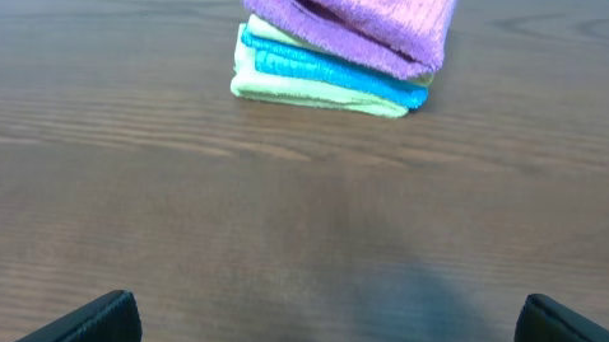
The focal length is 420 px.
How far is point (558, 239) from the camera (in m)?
0.27
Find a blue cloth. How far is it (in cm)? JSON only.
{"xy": [288, 60], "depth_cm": 33.7}
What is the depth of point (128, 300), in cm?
9.3
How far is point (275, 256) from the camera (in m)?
0.26
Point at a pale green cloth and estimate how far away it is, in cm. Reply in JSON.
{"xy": [260, 28], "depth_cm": 32.5}
